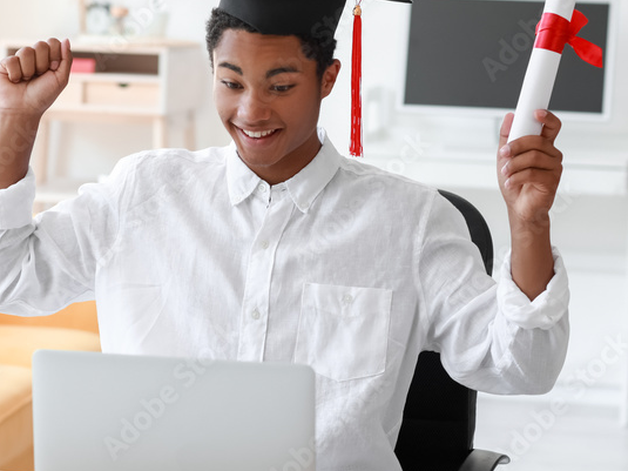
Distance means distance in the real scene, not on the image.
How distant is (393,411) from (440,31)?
108 inches

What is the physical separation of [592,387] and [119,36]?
1995mm

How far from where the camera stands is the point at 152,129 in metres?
4.61

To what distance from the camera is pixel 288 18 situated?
162 cm

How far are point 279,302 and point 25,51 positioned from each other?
46cm

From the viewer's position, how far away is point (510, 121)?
1428 millimetres

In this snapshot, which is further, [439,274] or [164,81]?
[164,81]

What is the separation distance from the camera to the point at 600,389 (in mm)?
4515

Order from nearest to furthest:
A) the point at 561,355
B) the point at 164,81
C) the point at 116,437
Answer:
1. the point at 116,437
2. the point at 561,355
3. the point at 164,81

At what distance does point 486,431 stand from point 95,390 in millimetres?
3054

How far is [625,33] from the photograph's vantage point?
4.37 m

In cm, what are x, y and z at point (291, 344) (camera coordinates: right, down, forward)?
(-3, 14, 167)

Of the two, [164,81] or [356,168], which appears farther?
[164,81]

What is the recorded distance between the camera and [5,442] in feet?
8.89

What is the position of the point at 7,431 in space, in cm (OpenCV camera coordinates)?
(-65, 42, 272)

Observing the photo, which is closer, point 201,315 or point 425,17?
point 201,315

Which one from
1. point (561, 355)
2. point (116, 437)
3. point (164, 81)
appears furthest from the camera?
point (164, 81)

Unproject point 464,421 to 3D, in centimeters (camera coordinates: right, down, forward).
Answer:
(22, 27, 191)

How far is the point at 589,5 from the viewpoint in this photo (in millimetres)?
4208

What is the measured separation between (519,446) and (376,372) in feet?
8.09

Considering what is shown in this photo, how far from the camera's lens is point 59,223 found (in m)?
1.72

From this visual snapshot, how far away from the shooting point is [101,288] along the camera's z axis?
1738mm

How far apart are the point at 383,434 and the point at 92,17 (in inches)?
121
